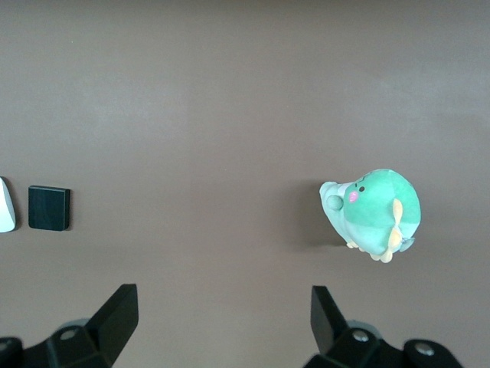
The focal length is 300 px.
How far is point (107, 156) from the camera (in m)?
0.573
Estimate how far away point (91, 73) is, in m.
0.554
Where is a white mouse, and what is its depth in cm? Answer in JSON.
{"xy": [8, 215], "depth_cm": 57.3}
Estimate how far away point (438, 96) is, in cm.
54.8
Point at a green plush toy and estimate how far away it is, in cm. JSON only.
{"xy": [373, 211], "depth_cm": 40.5}
